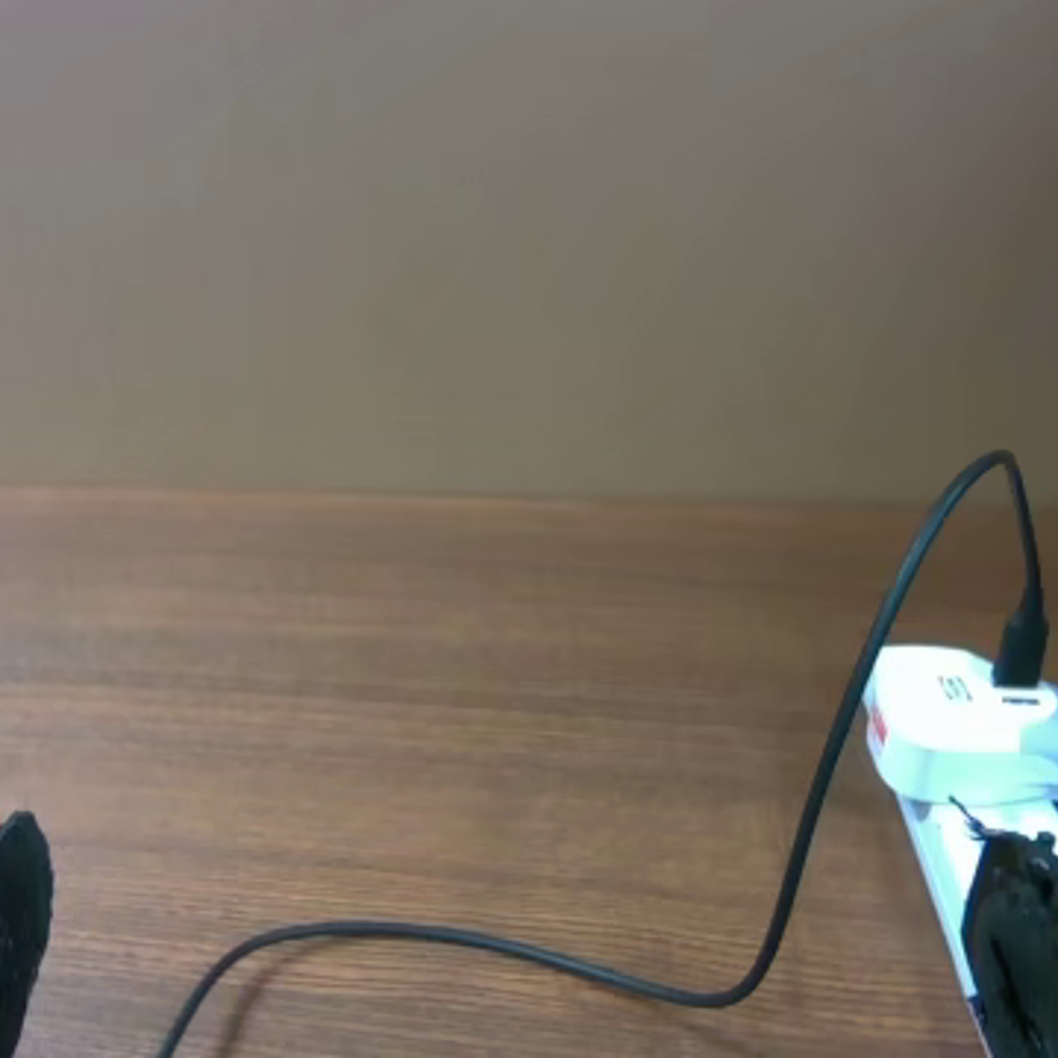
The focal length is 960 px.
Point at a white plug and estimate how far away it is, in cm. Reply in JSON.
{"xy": [985, 745], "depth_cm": 32.4}
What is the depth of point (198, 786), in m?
0.389
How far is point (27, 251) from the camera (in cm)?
60.8
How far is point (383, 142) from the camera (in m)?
0.563
